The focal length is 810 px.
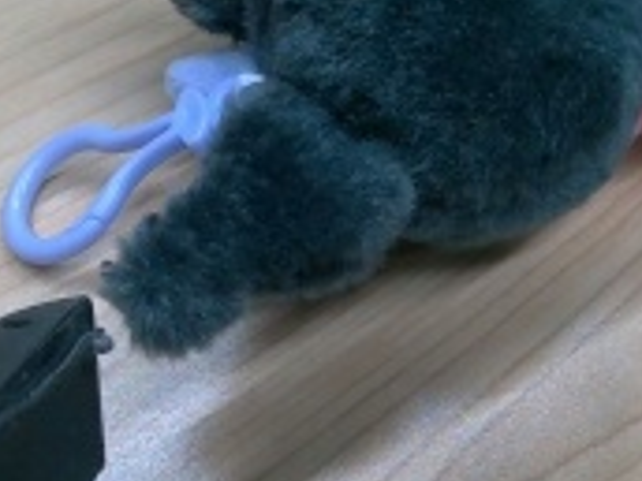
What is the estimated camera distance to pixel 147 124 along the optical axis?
0.454ft

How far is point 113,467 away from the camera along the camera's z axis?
0.118 metres

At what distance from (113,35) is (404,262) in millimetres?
84

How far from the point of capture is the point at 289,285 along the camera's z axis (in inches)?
4.03

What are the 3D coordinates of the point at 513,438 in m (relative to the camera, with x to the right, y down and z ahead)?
(0.028, 0.029, 0.119)

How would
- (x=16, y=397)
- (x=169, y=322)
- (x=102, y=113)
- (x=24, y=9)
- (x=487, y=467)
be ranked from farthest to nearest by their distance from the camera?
(x=24, y=9) → (x=102, y=113) → (x=487, y=467) → (x=169, y=322) → (x=16, y=397)

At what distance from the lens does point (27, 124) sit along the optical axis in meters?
0.161

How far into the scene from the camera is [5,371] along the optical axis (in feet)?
0.249

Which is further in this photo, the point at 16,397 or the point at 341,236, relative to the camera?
the point at 341,236

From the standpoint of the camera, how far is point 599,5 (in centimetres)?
11.1

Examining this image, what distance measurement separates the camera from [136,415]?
0.123 m

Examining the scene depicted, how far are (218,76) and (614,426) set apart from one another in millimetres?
85

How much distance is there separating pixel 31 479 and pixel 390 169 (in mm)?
58

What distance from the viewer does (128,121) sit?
0.527ft

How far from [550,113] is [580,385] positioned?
0.043 m

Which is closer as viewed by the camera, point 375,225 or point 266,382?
point 375,225

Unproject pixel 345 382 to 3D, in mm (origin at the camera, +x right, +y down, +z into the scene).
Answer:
(4, 22, 125)

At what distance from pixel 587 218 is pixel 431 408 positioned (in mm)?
46

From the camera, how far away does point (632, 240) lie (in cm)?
13.9

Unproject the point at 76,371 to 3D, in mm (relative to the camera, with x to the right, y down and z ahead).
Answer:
(-26, 14, 86)

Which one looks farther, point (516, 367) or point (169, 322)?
point (516, 367)

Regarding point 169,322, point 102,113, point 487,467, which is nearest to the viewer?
point 169,322

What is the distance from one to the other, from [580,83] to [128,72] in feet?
0.313
